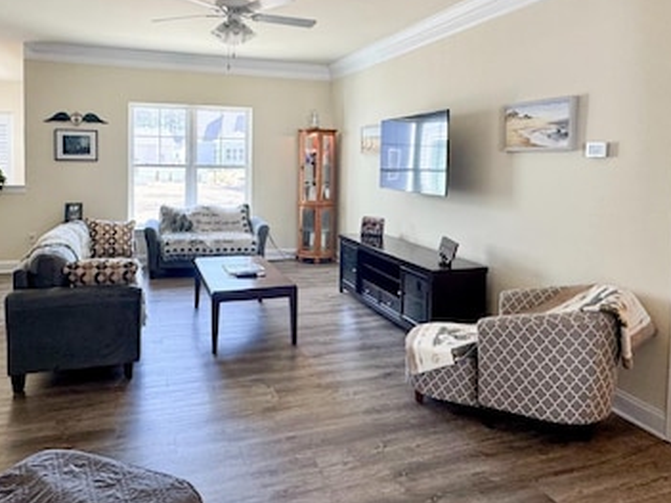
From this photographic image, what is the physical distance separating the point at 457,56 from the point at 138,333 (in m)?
3.49

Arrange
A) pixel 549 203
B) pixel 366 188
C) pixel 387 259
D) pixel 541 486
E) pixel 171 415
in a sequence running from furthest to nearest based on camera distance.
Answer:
pixel 366 188
pixel 387 259
pixel 549 203
pixel 171 415
pixel 541 486

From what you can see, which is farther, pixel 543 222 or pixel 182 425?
pixel 543 222

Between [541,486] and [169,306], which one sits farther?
[169,306]

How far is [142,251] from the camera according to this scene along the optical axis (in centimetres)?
667

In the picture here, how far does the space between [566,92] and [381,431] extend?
2.44 metres

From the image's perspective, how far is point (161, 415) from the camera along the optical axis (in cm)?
304

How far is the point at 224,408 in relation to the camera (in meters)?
3.15

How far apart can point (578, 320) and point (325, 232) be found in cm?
480

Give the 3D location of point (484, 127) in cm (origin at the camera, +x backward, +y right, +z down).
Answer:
(-417, 123, -106)

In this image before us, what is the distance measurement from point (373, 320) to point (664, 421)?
7.71 ft

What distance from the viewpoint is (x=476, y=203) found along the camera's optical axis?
437cm

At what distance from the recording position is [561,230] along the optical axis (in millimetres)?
3517

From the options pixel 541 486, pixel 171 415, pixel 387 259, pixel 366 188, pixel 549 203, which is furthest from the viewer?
pixel 366 188

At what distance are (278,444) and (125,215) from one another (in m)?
4.86

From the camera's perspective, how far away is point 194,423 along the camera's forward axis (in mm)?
2966

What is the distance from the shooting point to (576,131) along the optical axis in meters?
3.28

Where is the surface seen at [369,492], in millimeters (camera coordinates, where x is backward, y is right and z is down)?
(-2459, 146, 1058)

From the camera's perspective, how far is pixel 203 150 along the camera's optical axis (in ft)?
22.8

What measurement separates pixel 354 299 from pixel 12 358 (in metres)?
3.17

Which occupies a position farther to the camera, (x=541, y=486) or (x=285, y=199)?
(x=285, y=199)

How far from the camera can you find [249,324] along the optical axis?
463 cm

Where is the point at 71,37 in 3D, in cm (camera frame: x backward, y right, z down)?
(-547, -307, -250)
